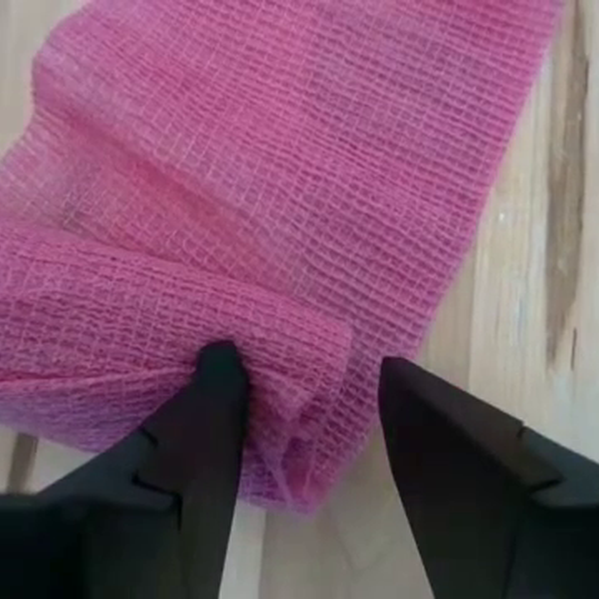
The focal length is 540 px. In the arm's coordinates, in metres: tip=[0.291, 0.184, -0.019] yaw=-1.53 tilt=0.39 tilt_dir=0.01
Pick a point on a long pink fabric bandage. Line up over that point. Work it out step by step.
Long pink fabric bandage: pixel (232, 197)
Where the gripper would land: (312, 387)
Offset right in the image ≈ -0.016 m
Offset up in the image ≈ 0.041 m
Image right, in the arm's axes = (cos(yaw), sin(yaw)) = (cos(-1.53), sin(-1.53)) = (0.041, -0.999)
Image up, in the arm's axes = (-sin(yaw), cos(yaw)) = (0.999, 0.041)
Move = offset right × image right + offset up × image up = -0.016 × (0.041, -0.999) + 0.041 × (0.999, 0.041) = (0.040, 0.018) m
Goal = tip + move = (0.291, 0.184) + (0.040, 0.018) = (0.331, 0.202) m
Length of the move = √(0.040² + 0.018²) = 0.044 m
Already lined up (within 0.02 m)? 0.044 ≥ 0.02, so no
